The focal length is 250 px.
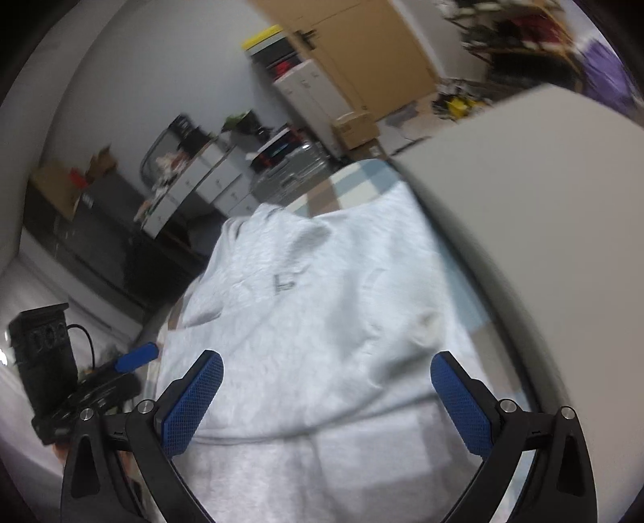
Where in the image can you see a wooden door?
(374, 52)

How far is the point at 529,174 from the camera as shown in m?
0.18

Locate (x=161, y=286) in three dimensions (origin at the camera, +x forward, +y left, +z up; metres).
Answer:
(1.848, 1.477, -0.058)

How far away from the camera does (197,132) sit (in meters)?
1.27

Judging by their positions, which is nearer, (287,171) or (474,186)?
(474,186)

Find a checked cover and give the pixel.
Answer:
[354, 177]

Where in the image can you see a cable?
(89, 336)

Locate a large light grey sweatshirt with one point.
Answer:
(322, 306)

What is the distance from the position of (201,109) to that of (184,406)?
6.783 feet

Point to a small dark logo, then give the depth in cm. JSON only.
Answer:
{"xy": [284, 284], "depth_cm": 35.9}

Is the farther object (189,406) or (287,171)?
(287,171)

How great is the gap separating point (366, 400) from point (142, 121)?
2324 mm

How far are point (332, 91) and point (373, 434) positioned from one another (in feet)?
5.02

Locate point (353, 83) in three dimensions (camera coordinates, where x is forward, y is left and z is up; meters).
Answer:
(1.442, -0.191, 1.484)

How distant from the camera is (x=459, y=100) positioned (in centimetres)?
100.1

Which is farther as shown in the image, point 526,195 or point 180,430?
point 526,195

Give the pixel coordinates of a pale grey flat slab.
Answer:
(543, 209)

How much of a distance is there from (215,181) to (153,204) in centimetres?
69.6

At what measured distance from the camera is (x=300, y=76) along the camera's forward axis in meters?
1.03

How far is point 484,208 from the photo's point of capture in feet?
0.66

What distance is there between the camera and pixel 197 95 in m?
1.28

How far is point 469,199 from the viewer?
21.9 centimetres

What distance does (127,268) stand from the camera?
1.65m
